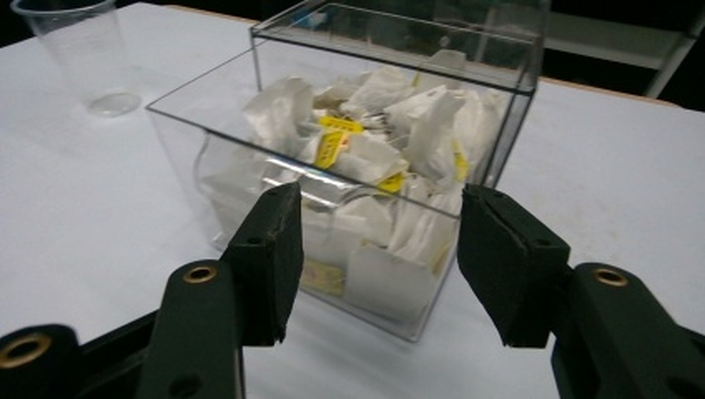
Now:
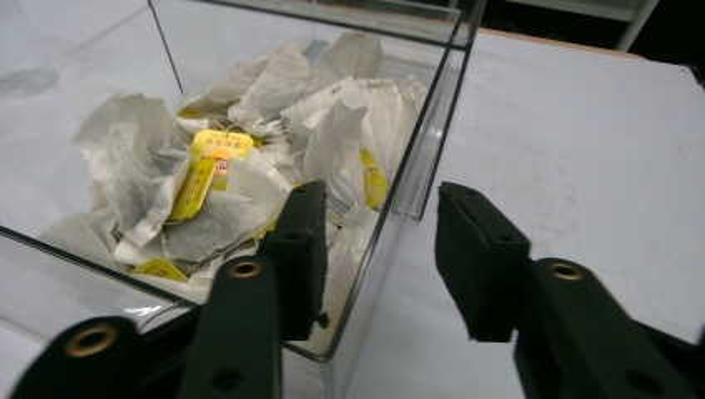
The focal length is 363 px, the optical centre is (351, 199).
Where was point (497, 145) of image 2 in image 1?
[540, 180]
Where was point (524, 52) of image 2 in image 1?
[562, 96]
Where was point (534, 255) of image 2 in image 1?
hidden
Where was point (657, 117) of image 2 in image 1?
[695, 162]
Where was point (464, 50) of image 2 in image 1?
[528, 96]
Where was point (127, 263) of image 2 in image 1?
hidden
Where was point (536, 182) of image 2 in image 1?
[578, 215]
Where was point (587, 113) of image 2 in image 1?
[625, 155]
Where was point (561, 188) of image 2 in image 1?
[602, 223]
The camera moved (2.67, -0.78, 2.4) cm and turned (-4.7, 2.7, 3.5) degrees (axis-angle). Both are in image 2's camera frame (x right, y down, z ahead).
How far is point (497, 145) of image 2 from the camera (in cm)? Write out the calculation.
Match in image 1: (540, 180)
Lens distortion: small
Without the rotation = (540, 180) rotated by (4.7, -2.7, -3.5) degrees = (518, 140)
Parallax in x = 518 − 497 = 21 px
Pixels from centre = 518 − 351 = 167 px
Depth = (focal length × move right − pixels from centre × move ahead) / parallax = (363 × 2.67 − 167 × 2.4) / 21 = (969.21 − 400.8) / 21 = 568.41 / 21 = 27.1 cm
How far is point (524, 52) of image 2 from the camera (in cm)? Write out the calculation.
Match in image 1: (562, 96)
Lens distortion: small
Without the rotation = (562, 96) rotated by (4.7, -2.7, -3.5) degrees = (538, 54)
Parallax in x = 538 − 524 = 14 px
Pixels from centre = 538 − 351 = 187 px
Depth = (focal length × move right − pixels from centre × move ahead) / parallax = (363 × 2.67 − 187 × 2.4) / 14 = (969.21 − 448.8) / 14 = 520.41 / 14 = 37.2 cm
